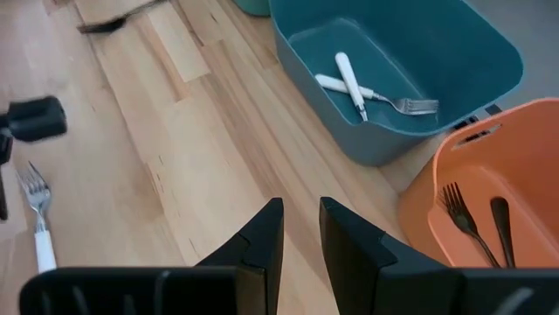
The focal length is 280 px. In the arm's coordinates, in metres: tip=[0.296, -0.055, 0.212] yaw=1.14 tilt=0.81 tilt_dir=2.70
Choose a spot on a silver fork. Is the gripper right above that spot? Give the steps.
Silver fork: pixel (31, 180)
Where the gripper would land: (285, 264)
Offset right in the image ~ -0.305 m
Offset up in the image ~ 0.091 m
Image right, in the arm's axes = (cos(yaw), sin(yaw)) = (cos(1.14), sin(1.14)) = (0.418, 0.909)
Image up, in the arm's axes = (-sin(yaw), cos(yaw)) = (-0.909, 0.418)
Move = offset right * image right + offset up * image up = -0.305 * (0.418, 0.909) + 0.091 * (-0.909, 0.418) = (-0.210, -0.239) m
New position = tip + move = (0.296, -0.055) + (-0.210, -0.239) = (0.086, -0.294) m
Length of the move = sqrt((-0.210)**2 + (-0.239)**2) = 0.318 m
Lined up (within 0.02 m)? 0.318 >= 0.02, so no
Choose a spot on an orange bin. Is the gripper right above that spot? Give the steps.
Orange bin: pixel (501, 164)
Where the gripper would land: (285, 264)
Offset right in the image ~ 0.265 m
Offset up in the image ~ 0.111 m
Image right, in the arm's axes = (cos(yaw), sin(yaw)) = (cos(1.14), sin(1.14)) = (0.418, 0.909)
Image up, in the arm's axes = (-sin(yaw), cos(yaw)) = (-0.909, 0.418)
Move = offset right * image right + offset up * image up = 0.265 * (0.418, 0.909) + 0.111 * (-0.909, 0.418) = (0.010, 0.287) m
New position = tip + move = (0.296, -0.055) + (0.010, 0.287) = (0.306, 0.232) m
Length of the move = sqrt(0.010**2 + 0.287**2) = 0.287 m
Lined up (within 0.02 m)? 0.287 >= 0.02, so no
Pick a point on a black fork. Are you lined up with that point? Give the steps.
Black fork: pixel (452, 200)
Where the gripper would land: (285, 264)
Offset right in the image ~ 0.205 m
Offset up in the image ~ 0.072 m
Image right, in the arm's axes = (cos(yaw), sin(yaw)) = (cos(1.14), sin(1.14)) = (0.418, 0.909)
Image up, in the arm's axes = (-sin(yaw), cos(yaw)) = (-0.909, 0.418)
Move = offset right * image right + offset up * image up = 0.205 * (0.418, 0.909) + 0.072 * (-0.909, 0.418) = (0.020, 0.216) m
New position = tip + move = (0.296, -0.055) + (0.020, 0.216) = (0.316, 0.161) m
Length of the move = sqrt(0.020**2 + 0.216**2) = 0.217 m
Lined up (within 0.02 m)? 0.217 >= 0.02, so no
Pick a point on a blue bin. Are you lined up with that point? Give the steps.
Blue bin: pixel (425, 49)
Where the gripper would land: (285, 264)
Offset right in the image ~ 0.188 m
Offset up in the image ~ 0.262 m
Image right, in the arm's axes = (cos(yaw), sin(yaw)) = (cos(1.14), sin(1.14)) = (0.418, 0.909)
Image up, in the arm's axes = (-sin(yaw), cos(yaw)) = (-0.909, 0.418)
Move = offset right * image right + offset up * image up = 0.188 * (0.418, 0.909) + 0.262 * (-0.909, 0.418) = (-0.160, 0.280) m
New position = tip + move = (0.296, -0.055) + (-0.160, 0.280) = (0.136, 0.225) m
Length of the move = sqrt((-0.160)**2 + 0.280**2) = 0.322 m
Lined up (within 0.02 m)? 0.322 >= 0.02, so no
